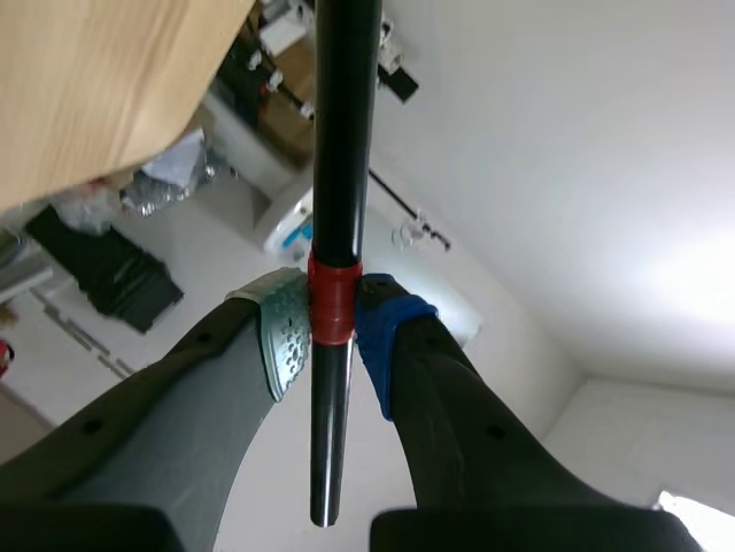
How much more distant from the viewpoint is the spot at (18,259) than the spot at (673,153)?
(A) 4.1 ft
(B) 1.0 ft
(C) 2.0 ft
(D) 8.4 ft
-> (C)
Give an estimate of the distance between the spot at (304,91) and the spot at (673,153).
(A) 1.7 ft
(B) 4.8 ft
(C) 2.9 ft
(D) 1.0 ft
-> (B)
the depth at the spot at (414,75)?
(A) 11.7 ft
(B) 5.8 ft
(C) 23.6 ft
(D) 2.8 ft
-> (B)
